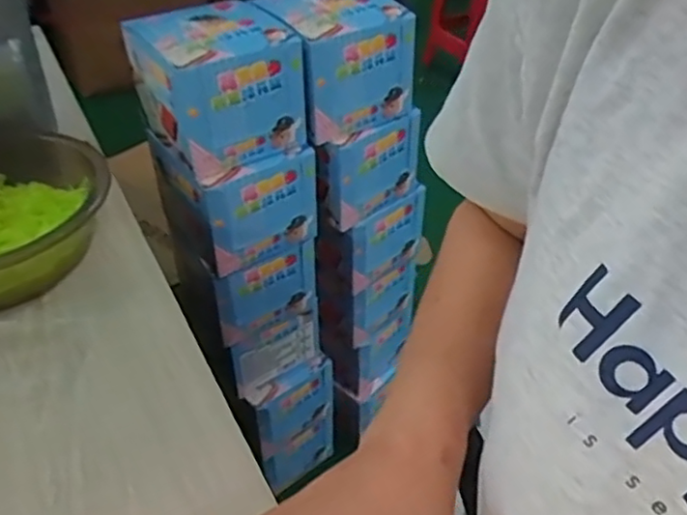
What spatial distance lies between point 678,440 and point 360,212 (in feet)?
2.28

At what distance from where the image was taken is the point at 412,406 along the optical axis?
28.7 centimetres

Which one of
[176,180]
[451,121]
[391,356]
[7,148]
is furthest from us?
[391,356]

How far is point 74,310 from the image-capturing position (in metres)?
0.56

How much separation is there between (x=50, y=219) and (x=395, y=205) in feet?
1.52

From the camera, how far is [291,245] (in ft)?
2.74

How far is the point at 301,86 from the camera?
0.73 m

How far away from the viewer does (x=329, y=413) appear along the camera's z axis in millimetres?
1106

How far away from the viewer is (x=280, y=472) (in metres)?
1.12

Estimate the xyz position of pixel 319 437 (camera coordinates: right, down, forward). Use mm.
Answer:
(-42, 312, 1135)

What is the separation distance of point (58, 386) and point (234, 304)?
33.9 cm

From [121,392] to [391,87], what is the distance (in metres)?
0.49

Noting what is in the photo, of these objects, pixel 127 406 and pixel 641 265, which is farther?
pixel 127 406

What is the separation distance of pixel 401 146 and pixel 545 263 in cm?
65.8

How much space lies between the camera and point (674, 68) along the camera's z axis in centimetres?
19.0

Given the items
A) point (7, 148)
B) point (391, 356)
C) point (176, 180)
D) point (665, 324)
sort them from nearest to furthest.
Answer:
point (665, 324) → point (7, 148) → point (176, 180) → point (391, 356)

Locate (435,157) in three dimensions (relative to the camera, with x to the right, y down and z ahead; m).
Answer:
(0.052, -0.057, 0.360)

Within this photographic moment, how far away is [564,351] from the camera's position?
20.5 centimetres

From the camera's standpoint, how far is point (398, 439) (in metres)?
0.28

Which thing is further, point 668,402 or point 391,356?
point 391,356

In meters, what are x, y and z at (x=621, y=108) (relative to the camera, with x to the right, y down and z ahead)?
(0.089, -0.048, 0.202)

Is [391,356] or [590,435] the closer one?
[590,435]

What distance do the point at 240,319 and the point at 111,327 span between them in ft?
1.04
